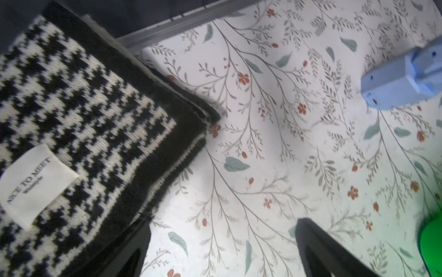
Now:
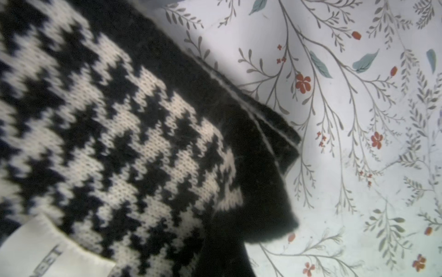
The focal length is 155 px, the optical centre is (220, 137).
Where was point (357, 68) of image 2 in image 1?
[279, 65]
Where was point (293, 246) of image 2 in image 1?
[253, 186]
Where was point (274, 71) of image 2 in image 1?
[223, 73]
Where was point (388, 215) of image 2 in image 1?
[321, 159]
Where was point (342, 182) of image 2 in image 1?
[282, 139]
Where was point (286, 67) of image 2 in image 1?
[231, 70]
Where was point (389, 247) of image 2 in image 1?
[326, 182]
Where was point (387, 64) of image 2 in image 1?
[299, 60]
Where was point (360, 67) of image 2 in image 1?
[281, 64]
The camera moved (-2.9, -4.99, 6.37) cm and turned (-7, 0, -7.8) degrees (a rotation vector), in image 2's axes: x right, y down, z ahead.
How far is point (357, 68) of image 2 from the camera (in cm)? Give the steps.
In image 1: (279, 65)
Lens distortion: small
With the camera's turn undone = (279, 65) rotated by (7, 0, 7.8) degrees = (294, 50)
Parallax in x = 294 - 357 = -63 px
Pixels from centre = 294 - 220 = 74 px
Depth = (focal length * move right - pixels from centre * move ahead) / parallax = (155 * (-2.9) - 74 * 6.37) / (-63) = (-449.5 - 471.38) / (-63) = -920.88 / (-63) = 14.6 cm
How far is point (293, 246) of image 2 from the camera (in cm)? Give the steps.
In image 1: (253, 186)
Lens distortion: small, but non-square pixels can throw off triangulation
Depth ≈ 13.5 cm
